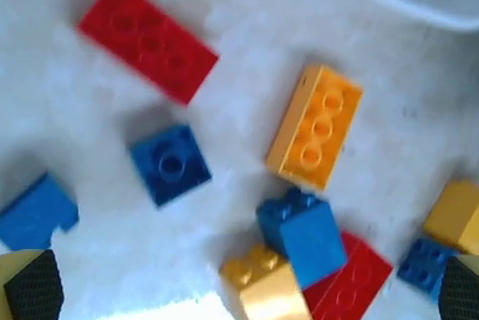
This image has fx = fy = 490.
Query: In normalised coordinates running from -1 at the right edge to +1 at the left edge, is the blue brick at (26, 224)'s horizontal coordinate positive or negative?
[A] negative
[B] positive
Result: B
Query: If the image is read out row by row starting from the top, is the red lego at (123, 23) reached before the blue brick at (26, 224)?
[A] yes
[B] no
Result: A
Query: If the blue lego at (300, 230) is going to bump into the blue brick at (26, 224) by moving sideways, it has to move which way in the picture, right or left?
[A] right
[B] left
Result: B
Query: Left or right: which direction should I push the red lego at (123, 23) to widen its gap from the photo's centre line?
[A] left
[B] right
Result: A
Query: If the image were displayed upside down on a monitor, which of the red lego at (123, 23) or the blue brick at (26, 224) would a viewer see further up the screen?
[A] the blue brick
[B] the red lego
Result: A
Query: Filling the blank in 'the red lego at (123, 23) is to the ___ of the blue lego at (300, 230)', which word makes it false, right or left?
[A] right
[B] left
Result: A
